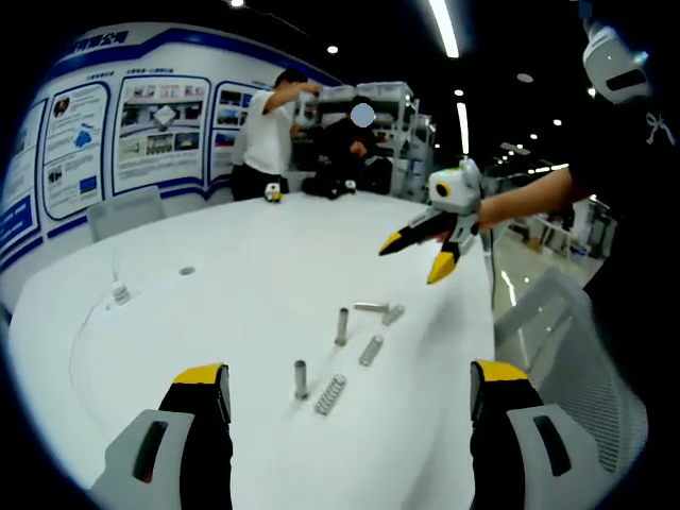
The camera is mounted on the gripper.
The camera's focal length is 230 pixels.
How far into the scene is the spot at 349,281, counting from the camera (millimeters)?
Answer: 461 millimeters
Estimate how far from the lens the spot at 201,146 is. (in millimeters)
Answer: 1648 millimeters
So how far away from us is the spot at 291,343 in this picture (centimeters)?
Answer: 28.7 centimeters
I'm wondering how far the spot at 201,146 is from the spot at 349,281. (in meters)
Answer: 2.174 meters
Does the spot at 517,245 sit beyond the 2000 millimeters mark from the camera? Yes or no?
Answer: yes
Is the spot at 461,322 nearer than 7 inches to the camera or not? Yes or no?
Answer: no
